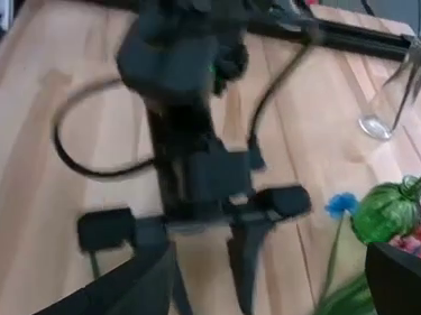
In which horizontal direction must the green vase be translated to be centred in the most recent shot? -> left
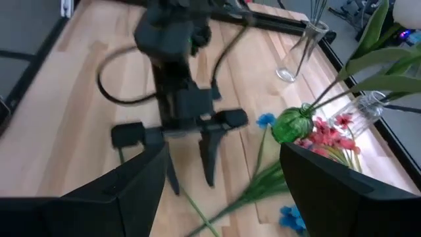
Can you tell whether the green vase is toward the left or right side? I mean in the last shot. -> right
